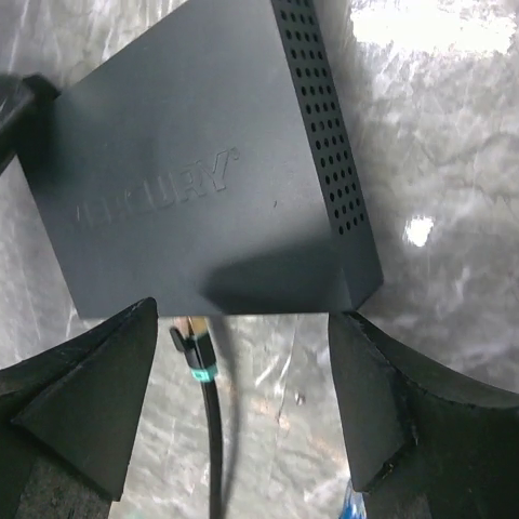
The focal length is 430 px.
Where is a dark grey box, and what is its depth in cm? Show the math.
Location: (194, 177)
Endpoints: (153, 27), (226, 312)
Size in the image = √((226 - 153)² + (312 - 27)²) = 294 px
Actual size ≈ 9.6 cm
Depth = focal length · actual size / size in the image = 430 · 9.6 / 294 = 14.0 cm
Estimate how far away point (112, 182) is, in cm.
16.8
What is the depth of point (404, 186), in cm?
12.8
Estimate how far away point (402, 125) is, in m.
0.123
